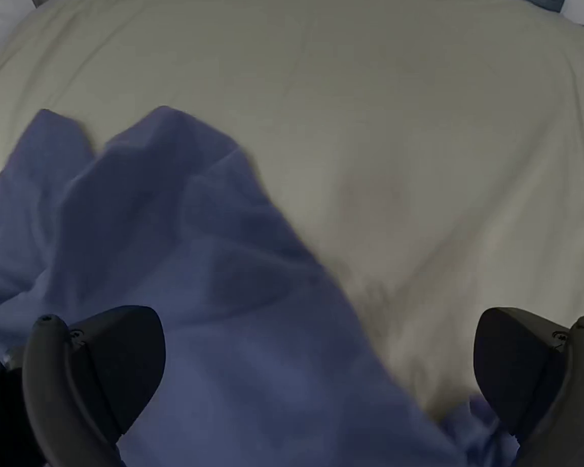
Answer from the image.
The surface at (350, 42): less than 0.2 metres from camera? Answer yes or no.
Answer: No.
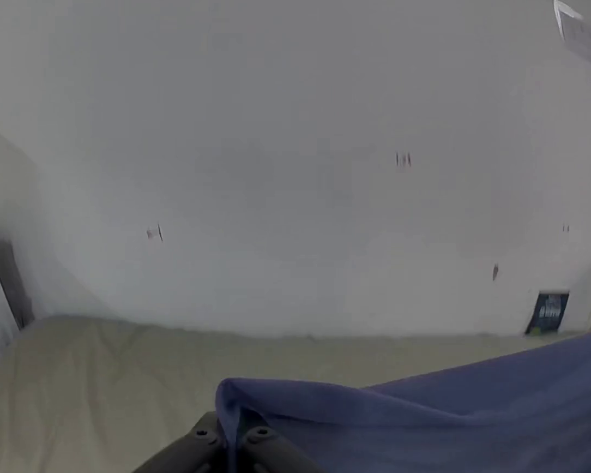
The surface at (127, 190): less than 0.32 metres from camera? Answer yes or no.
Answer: No.
